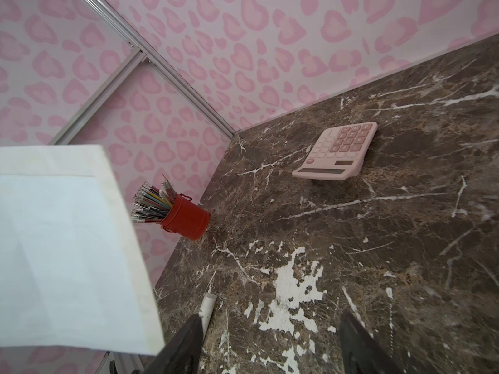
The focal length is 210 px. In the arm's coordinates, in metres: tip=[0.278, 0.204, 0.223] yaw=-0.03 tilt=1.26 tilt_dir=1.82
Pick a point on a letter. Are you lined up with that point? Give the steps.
Letter: pixel (52, 242)
Where the gripper would land if lowered vertically: (398, 343)
Gap right in the picture: about -0.089 m
Gap up in the picture: about 0.030 m
Picture right, in the arm's axes = (cos(yaw), sin(yaw)) = (cos(-0.03), sin(-0.03)) = (1.000, -0.030)
Picture up, in the arm's axes = (-sin(yaw), cos(yaw)) = (0.030, 1.000)
Move = gap right * picture right + gap up * picture up = -0.089 * (1.000, -0.030) + 0.030 * (0.030, 1.000) = (-0.088, 0.033) m
New position = tip + move = (0.278, 0.204) + (-0.088, 0.033) = (0.190, 0.237) m
Distance to move = sqrt((-0.088)^2 + 0.033^2) = 0.094 m
Lined up (within 0.02 m)? 0.094 >= 0.02, so no
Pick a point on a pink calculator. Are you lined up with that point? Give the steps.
Pink calculator: pixel (336, 150)
Where the gripper would land if lowered vertically: (398, 343)
Gap right in the picture: about -0.003 m
Gap up in the picture: about 0.282 m
Picture right, in the arm's axes = (cos(yaw), sin(yaw)) = (cos(-0.03), sin(-0.03)) = (1.000, -0.030)
Picture up, in the arm's axes = (-sin(yaw), cos(yaw)) = (0.030, 1.000)
Move = gap right * picture right + gap up * picture up = -0.003 * (1.000, -0.030) + 0.282 * (0.030, 1.000) = (0.005, 0.282) m
New position = tip + move = (0.278, 0.204) + (0.005, 0.282) = (0.283, 0.486) m
Distance to move = sqrt(0.005^2 + 0.282^2) = 0.282 m
Lined up (within 0.02 m)? 0.282 >= 0.02, so no
